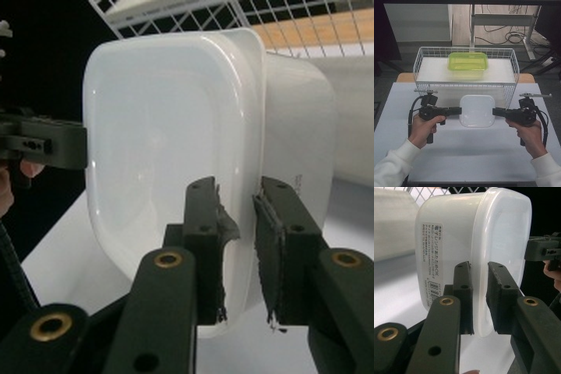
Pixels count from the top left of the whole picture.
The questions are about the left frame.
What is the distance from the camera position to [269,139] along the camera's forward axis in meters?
0.12

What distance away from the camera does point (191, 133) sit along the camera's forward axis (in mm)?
123

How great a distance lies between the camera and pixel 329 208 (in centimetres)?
29.9

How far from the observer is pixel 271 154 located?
11.9cm

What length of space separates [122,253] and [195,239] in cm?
12.2

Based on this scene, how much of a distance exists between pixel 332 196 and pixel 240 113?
242 mm

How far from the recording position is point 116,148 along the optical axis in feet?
0.59

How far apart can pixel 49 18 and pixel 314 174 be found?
1.12 metres

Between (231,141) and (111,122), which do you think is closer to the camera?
(231,141)

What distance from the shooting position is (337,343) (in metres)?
0.06

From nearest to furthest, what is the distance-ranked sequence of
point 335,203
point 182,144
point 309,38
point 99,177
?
1. point 182,144
2. point 99,177
3. point 335,203
4. point 309,38

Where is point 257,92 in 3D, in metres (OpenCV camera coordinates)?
(0.021, -0.027, 0.097)

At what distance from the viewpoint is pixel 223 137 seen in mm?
101

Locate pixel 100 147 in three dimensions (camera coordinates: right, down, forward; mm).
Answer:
(-48, -22, 191)

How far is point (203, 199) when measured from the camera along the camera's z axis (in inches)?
3.48

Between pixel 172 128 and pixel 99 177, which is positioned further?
pixel 99 177

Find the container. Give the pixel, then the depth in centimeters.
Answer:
(175, 133), 13.5 centimeters

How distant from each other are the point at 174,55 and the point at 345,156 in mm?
236
